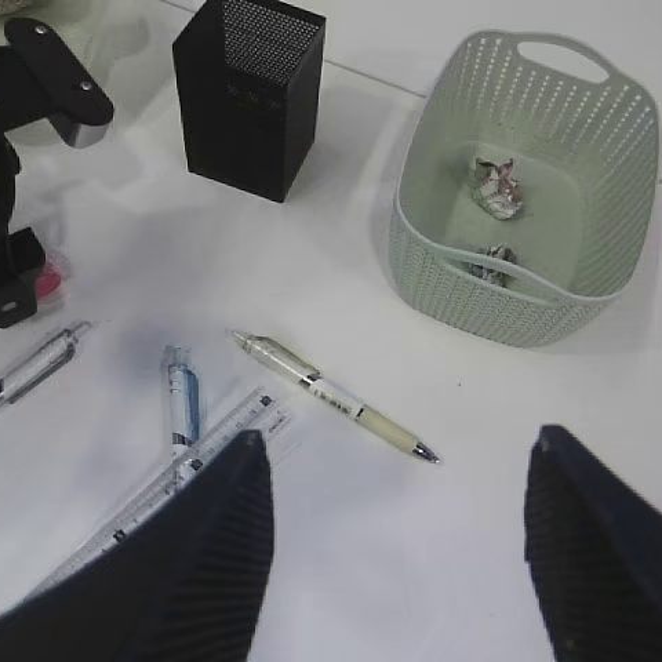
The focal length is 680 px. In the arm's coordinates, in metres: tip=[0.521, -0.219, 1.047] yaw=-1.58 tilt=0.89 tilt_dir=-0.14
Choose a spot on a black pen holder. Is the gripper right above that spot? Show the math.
Black pen holder: at (246, 54)
Spot straight below the gripper: (307, 572)
Error right in the picture ≈ -0.060 m
Error up in the picture ≈ 0.332 m
Picture right, in the arm's axes = (cos(yaw), sin(yaw)) = (cos(-1.58), sin(-1.58)) = (-0.009, -1.000)
Picture up, in the arm's axes = (-sin(yaw), cos(yaw)) = (1.000, -0.009)
Move = error right × picture right + error up × picture up = -0.060 × (-0.009, -1.000) + 0.332 × (1.000, -0.009) = (0.333, 0.057) m
Goal = tip + move = (0.521, -0.219) + (0.333, 0.057) = (0.854, -0.162) m
Length of the move = √(0.333² + 0.057²) = 0.338 m
Lined up (within 0.02 m)? 0.338 ≥ 0.02, so no
